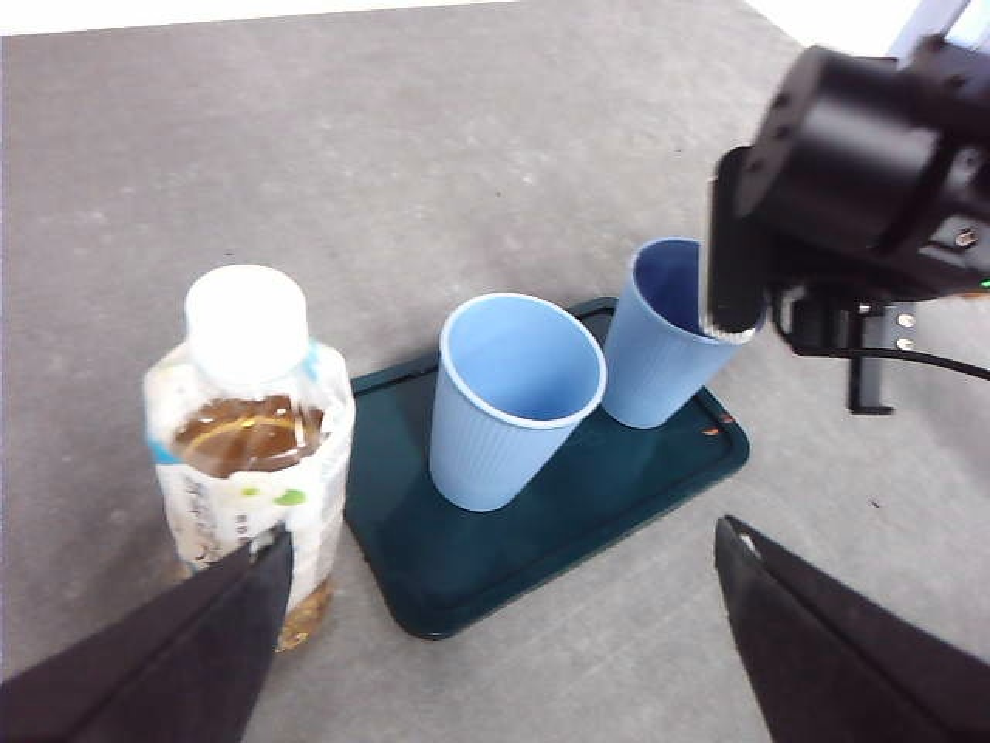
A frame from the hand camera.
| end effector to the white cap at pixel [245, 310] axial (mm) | 82 |
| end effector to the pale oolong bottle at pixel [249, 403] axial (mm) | 86 |
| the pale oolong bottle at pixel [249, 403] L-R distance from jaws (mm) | left 76 |
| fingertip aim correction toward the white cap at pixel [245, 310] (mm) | left 73 and up 19 |
